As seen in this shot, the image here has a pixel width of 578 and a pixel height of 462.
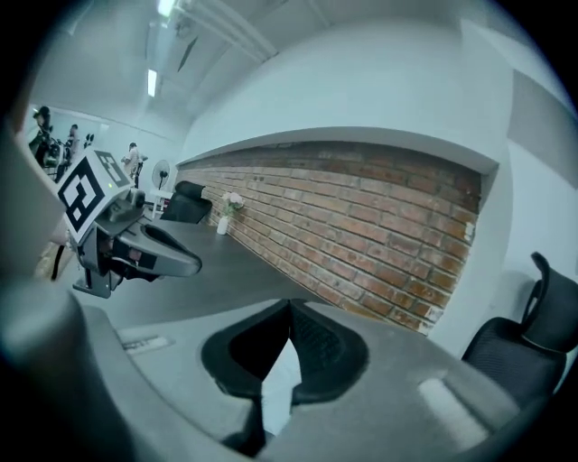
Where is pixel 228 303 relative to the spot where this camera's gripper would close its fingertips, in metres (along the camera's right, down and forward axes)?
(-0.167, 0.155, 0.233)

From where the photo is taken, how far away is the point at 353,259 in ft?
1.62

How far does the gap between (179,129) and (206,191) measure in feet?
12.61

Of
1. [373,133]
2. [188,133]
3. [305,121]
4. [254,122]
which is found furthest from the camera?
[188,133]

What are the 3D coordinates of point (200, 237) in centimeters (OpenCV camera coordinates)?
(-52.1, 4.3, 70.2)

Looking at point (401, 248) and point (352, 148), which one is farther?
point (352, 148)

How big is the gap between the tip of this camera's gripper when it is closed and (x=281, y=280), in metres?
0.51

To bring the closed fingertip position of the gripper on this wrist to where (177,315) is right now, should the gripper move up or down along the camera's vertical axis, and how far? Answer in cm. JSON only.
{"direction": "down", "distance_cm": 14.0}

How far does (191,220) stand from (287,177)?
1065 mm

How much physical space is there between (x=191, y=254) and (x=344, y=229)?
51.3cm

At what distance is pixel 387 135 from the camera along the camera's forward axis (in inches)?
14.21

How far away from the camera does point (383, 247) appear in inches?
17.21

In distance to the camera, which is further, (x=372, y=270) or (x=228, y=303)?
(x=372, y=270)

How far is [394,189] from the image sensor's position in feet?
1.41

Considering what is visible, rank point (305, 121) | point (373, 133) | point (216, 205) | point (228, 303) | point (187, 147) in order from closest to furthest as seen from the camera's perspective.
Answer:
point (228, 303), point (373, 133), point (305, 121), point (216, 205), point (187, 147)

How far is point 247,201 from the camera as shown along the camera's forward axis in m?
0.91

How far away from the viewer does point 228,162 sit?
3.918 feet

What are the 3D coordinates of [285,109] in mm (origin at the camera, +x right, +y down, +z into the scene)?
(-25, -684, 619)

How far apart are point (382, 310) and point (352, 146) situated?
27.47 inches

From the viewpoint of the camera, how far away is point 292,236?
67.0 centimetres

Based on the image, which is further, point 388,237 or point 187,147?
point 187,147

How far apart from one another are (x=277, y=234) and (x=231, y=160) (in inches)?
37.58

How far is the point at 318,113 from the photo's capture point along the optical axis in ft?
1.61

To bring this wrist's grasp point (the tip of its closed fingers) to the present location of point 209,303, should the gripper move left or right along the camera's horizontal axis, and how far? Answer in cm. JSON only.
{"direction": "left", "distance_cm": 20.8}

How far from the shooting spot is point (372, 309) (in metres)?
0.42

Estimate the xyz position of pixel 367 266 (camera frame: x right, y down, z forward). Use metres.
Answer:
(0.288, 0.136, 0.462)

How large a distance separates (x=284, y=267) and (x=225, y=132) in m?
1.35
